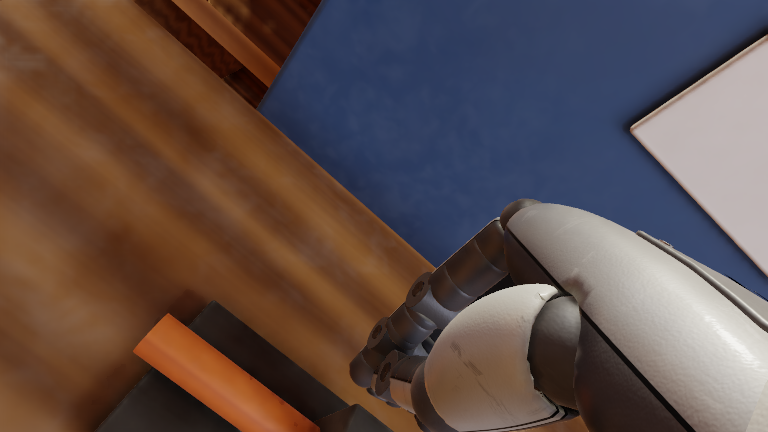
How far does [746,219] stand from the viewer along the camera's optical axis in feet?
1.352

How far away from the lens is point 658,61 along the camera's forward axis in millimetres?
375

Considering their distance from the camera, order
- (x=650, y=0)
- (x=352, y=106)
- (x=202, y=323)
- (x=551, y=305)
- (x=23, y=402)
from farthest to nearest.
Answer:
1. (x=352, y=106)
2. (x=650, y=0)
3. (x=202, y=323)
4. (x=23, y=402)
5. (x=551, y=305)

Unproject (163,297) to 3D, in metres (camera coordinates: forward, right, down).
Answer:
(0.230, -0.116, 0.043)

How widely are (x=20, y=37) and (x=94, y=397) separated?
0.214m

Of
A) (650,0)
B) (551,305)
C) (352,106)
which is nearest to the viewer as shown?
(551,305)

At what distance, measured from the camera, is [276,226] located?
0.298 m

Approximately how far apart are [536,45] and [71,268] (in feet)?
1.279

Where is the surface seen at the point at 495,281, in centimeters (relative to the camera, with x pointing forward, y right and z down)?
(12.4, 3.2, 1.9)

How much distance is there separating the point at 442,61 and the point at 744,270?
1.241 ft

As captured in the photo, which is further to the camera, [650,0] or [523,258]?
[650,0]

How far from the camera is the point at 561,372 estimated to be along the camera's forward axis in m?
0.069

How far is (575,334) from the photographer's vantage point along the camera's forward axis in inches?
2.74

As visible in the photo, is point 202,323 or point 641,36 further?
point 641,36

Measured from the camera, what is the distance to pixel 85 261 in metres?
0.217

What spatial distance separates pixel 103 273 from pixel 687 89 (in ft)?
1.466

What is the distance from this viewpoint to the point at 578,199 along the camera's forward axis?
47.1 centimetres

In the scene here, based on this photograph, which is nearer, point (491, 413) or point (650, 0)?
point (491, 413)

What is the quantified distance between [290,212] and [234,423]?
153 mm

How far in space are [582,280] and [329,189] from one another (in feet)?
0.939

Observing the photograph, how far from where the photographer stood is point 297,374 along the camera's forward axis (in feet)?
0.779

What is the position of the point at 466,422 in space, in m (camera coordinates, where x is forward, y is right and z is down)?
(0.088, 0.017, 0.042)

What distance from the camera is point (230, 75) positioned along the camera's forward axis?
4.633 ft
